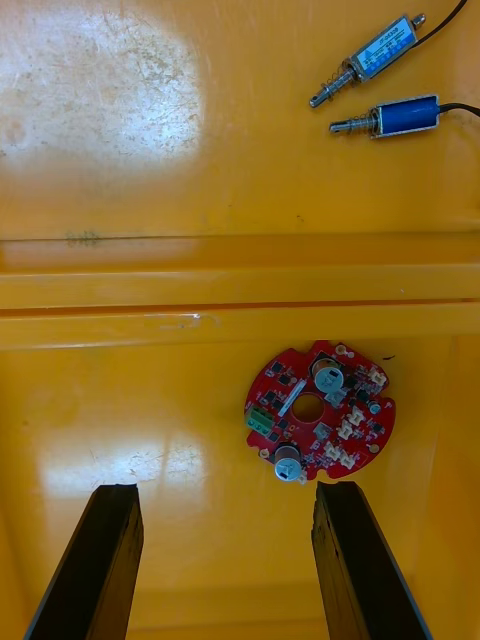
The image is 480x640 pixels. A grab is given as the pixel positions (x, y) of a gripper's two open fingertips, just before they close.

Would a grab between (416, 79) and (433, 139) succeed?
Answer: Yes

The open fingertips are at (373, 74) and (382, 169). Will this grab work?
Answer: No

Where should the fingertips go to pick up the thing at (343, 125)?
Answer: [[309, 142], [448, 106]]

